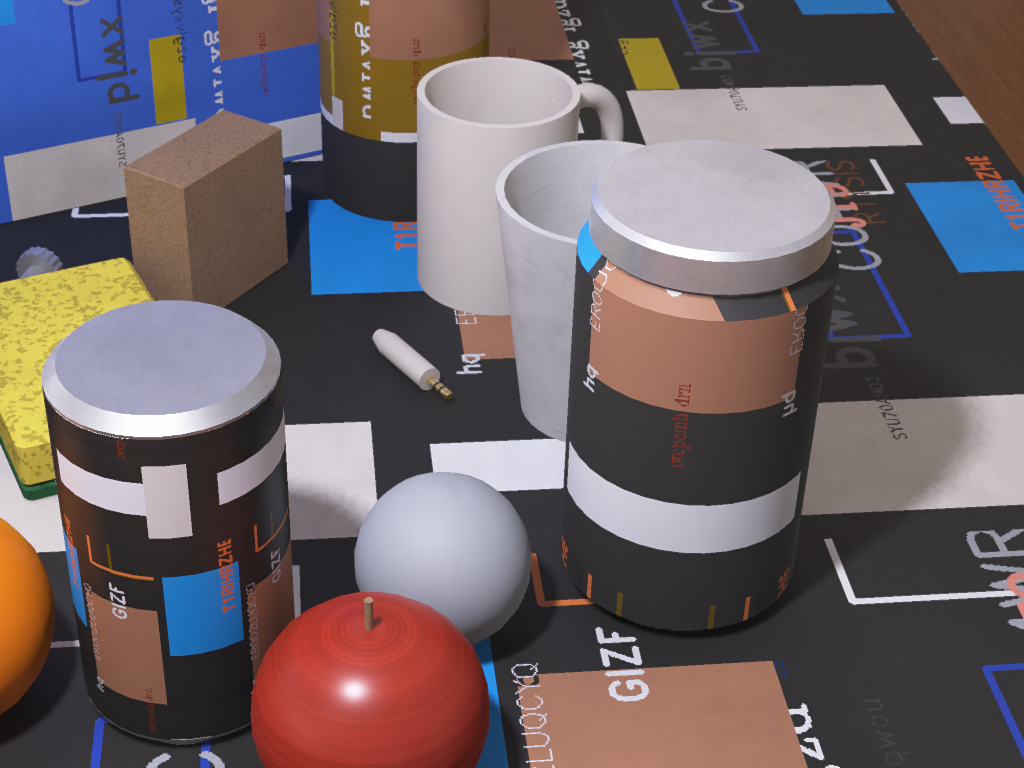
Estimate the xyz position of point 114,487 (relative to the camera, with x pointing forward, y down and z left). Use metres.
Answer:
(0.491, 0.028, 0.108)

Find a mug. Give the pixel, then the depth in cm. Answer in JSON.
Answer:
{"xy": [477, 162], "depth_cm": 71.4}

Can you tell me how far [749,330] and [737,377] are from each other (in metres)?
0.016

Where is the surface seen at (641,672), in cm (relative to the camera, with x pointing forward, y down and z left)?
(58.1, 9.3, -4.2)

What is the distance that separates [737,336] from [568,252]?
0.368ft

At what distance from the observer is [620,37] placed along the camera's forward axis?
3.250 ft

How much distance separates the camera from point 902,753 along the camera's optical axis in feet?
1.820

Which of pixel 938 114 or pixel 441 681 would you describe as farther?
pixel 938 114

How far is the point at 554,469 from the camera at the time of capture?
2.192 feet

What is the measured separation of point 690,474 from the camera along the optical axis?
21.77 inches

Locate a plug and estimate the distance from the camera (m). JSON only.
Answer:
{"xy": [409, 362], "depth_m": 0.708}

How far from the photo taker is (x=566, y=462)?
595 mm

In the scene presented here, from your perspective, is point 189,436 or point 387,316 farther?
point 387,316

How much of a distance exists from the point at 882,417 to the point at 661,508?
0.171 m

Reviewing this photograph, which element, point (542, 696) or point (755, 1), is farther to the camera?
point (755, 1)

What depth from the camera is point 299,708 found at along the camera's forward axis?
49.1 centimetres

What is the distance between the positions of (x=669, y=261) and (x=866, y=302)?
0.901 feet

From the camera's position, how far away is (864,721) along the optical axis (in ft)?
1.856

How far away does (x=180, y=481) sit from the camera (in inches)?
19.28
